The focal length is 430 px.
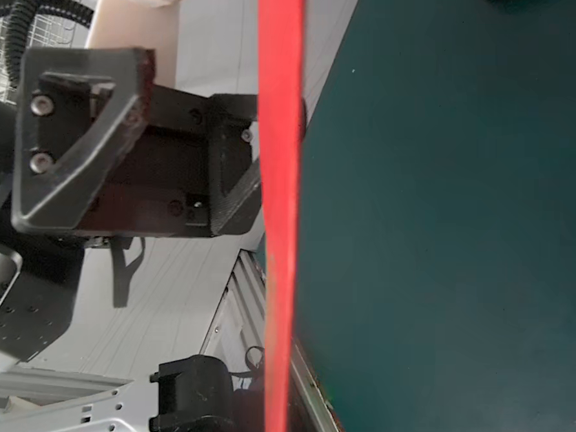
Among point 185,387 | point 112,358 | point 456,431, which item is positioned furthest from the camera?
point 112,358

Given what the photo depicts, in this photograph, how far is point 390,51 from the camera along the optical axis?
490mm

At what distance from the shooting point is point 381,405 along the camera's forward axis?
363mm

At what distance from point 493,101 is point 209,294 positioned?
0.513m

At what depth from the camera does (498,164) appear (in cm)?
33.1

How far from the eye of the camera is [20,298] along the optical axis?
9.75 inches

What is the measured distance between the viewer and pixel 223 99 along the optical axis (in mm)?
217

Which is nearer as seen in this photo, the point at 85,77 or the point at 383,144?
the point at 85,77

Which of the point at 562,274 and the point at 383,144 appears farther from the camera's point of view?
the point at 383,144

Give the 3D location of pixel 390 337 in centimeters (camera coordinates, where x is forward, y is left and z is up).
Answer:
(37.4, -8.6, -9.7)

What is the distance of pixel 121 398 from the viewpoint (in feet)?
1.260

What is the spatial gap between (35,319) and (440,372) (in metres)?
0.279

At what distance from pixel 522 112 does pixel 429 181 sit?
0.086 m

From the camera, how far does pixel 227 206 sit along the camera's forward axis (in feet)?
0.667

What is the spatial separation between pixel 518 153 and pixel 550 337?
120 mm

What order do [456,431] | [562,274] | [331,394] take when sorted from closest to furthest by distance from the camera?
[562,274] < [456,431] < [331,394]

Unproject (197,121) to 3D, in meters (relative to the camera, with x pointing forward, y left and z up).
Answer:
(0.206, 0.044, 0.042)

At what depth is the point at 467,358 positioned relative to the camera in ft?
1.014

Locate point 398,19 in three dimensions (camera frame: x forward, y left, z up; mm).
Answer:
(494, -119, 201)

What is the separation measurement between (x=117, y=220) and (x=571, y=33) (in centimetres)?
31.5

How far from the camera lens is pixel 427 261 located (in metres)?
0.362

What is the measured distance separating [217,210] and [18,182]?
0.277 ft

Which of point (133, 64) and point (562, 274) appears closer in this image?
point (133, 64)
